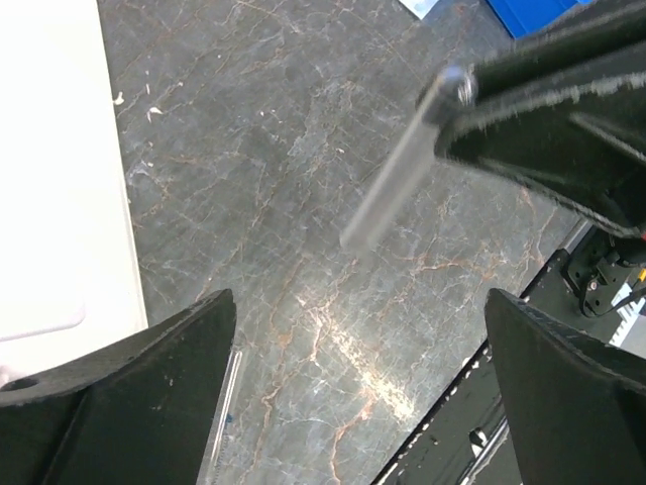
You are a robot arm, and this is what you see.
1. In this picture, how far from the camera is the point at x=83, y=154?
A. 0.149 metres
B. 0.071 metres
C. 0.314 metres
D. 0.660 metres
C.
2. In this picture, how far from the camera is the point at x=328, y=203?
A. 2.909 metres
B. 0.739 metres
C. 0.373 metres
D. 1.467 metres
C.
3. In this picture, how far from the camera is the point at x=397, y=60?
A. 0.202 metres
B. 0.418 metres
B.
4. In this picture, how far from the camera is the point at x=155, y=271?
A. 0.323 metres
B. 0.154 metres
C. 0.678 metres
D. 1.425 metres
A.
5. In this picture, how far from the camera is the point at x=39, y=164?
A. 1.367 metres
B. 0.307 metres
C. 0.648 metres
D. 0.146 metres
B.
